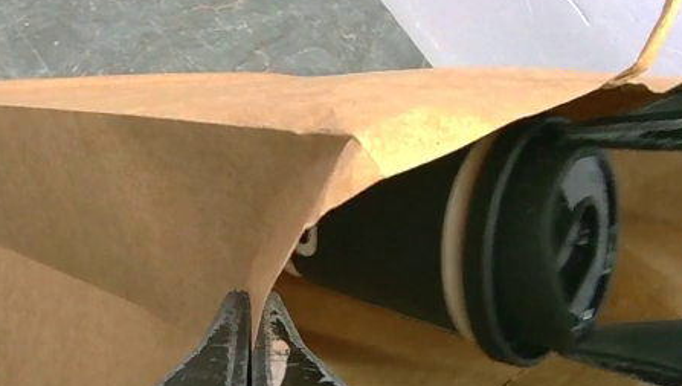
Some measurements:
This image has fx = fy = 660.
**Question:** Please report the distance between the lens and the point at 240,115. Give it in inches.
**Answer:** 5.4 in

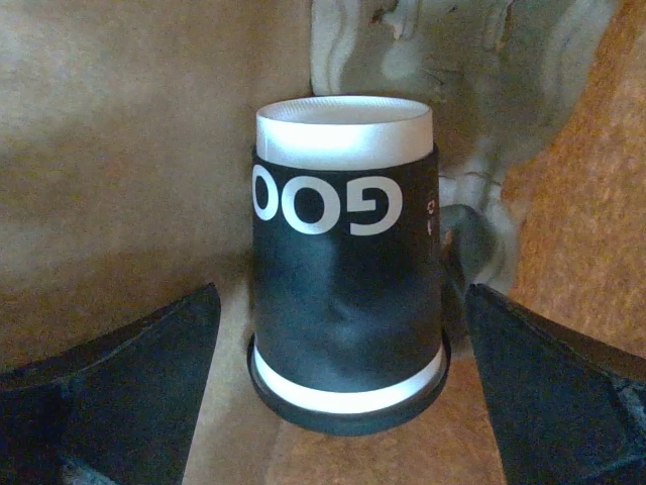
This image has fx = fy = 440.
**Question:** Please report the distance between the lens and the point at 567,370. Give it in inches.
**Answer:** 3.1 in

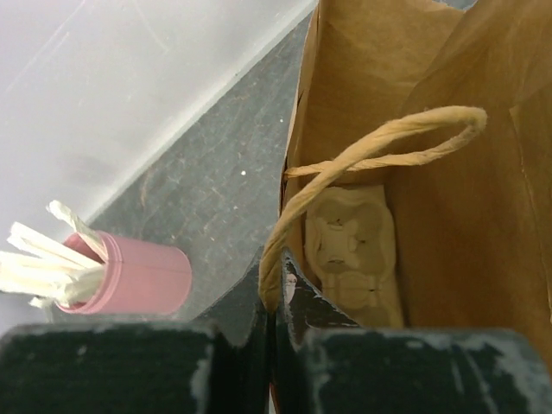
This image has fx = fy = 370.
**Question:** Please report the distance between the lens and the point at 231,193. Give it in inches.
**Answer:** 22.7 in

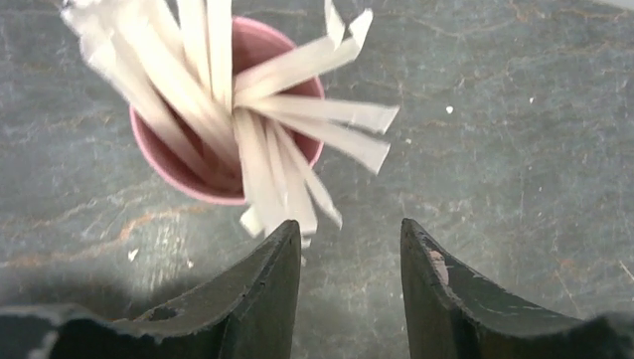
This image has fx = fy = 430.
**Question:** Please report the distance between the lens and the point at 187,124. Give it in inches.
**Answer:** 11.1 in

